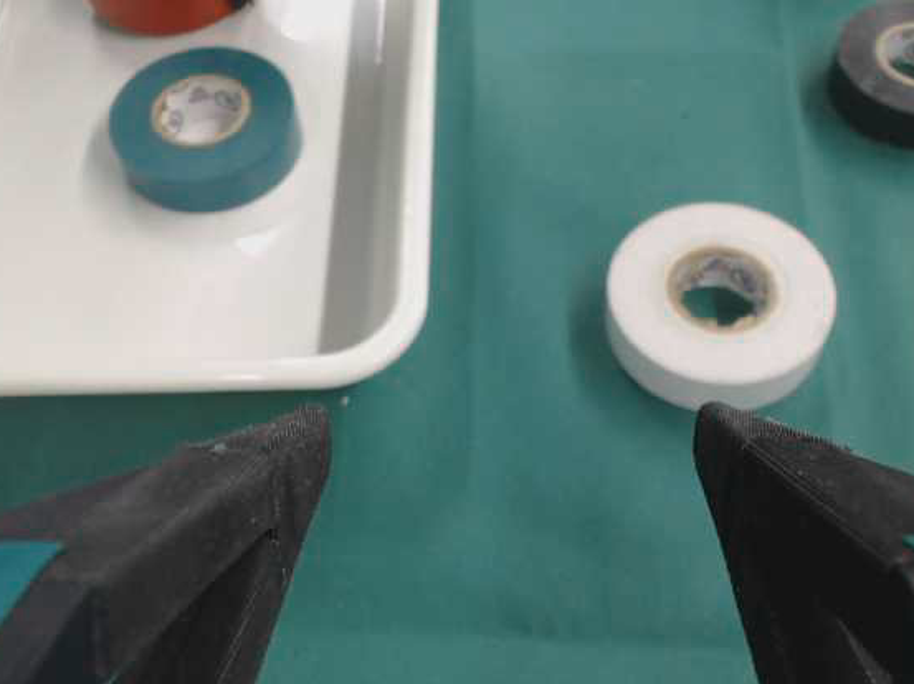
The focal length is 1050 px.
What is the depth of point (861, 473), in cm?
12.3
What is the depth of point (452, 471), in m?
0.342
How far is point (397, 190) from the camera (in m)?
0.355
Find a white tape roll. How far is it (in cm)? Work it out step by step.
Position in the image: (695, 362)
Opposite edges: (609, 306), (835, 306)
Span in the image = 835 − 609 = 226 px
True span ≈ 7.5 cm
Distance from the camera = focal length × true span ÷ span in the image = 1050 × 7.5 ÷ 226 = 34.8 cm
